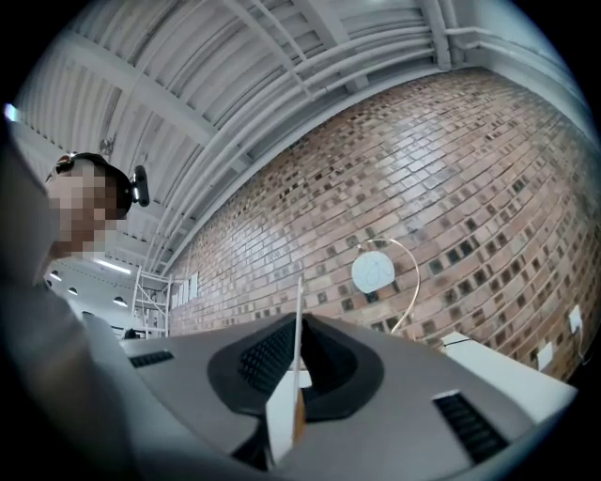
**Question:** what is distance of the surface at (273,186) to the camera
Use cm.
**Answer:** 108.9 centimeters, roughly.

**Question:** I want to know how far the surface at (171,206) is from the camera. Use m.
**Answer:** 1.553 meters or so.

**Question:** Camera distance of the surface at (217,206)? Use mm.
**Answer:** 1684 millimeters from the camera.

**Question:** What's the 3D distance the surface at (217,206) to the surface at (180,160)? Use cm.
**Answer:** My estimate is 86.6 centimeters.

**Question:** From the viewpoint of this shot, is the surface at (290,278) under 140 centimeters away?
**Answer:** Yep

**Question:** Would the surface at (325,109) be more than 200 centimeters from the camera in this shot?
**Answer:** Nope

